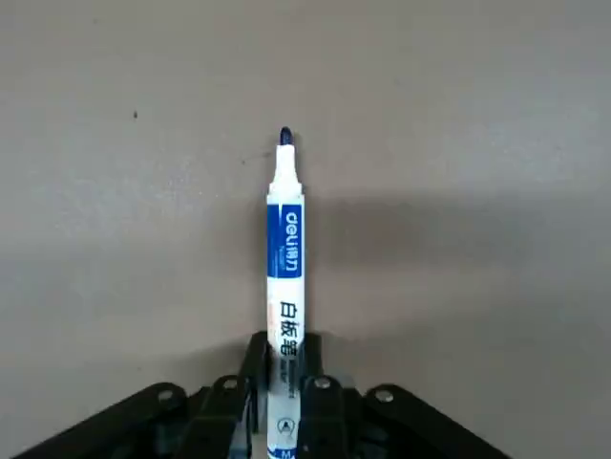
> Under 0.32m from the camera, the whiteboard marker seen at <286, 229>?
Yes
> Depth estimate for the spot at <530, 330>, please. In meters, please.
0.159m
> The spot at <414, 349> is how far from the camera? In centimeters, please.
15.8cm
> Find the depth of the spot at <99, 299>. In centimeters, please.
15.2cm
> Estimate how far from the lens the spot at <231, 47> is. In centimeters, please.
14.9cm
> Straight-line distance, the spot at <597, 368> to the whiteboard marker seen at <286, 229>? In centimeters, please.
14.9cm
